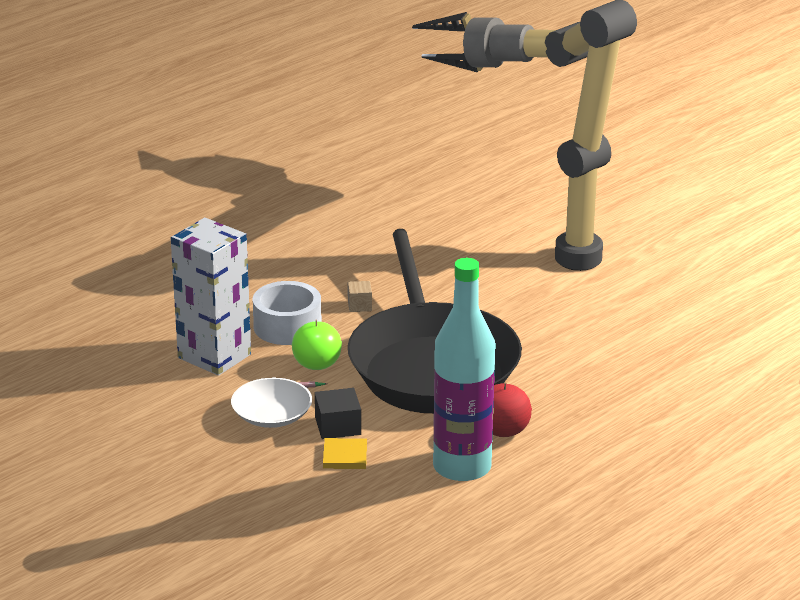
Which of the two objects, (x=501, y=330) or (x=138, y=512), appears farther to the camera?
(x=501, y=330)

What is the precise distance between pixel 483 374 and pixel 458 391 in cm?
3.8

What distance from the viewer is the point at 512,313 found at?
3069 millimetres

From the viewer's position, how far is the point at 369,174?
3437mm

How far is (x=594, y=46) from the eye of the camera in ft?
9.740

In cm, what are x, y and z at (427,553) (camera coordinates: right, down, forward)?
(3.4, 31.0, 258.9)

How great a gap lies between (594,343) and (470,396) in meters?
0.402

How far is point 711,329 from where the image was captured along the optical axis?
119.44 inches

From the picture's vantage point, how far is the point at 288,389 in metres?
2.869

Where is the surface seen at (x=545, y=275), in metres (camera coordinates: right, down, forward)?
(0.218, -0.037, 3.162)

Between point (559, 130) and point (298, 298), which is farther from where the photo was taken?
point (559, 130)

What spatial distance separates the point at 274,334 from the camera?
9.804 feet

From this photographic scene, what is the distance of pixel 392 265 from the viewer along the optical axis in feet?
10.453

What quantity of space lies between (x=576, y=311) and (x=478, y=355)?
48.2cm

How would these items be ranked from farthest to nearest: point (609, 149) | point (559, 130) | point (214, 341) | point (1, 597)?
point (559, 130), point (609, 149), point (214, 341), point (1, 597)

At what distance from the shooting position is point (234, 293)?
9.490 ft

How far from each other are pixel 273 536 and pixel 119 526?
194 millimetres
